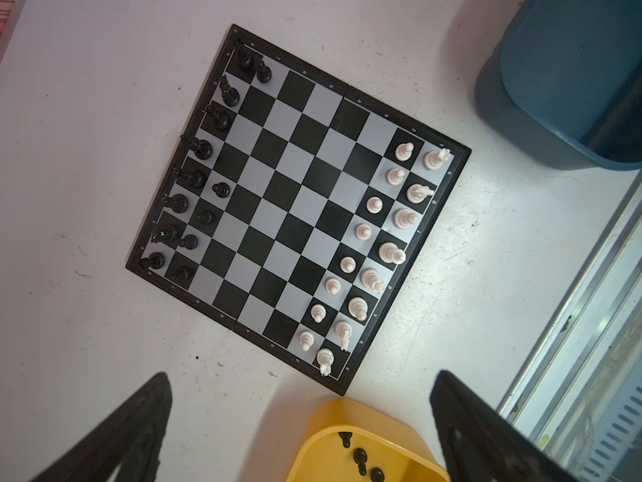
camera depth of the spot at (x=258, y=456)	325 millimeters
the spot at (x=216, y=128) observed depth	285 millimeters
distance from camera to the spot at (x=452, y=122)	304 millimeters
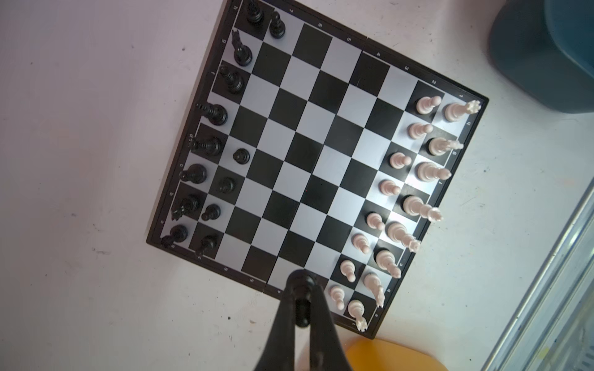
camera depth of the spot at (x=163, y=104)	233 millimeters
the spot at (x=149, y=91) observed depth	231 millimeters
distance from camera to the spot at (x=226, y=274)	237 millimeters
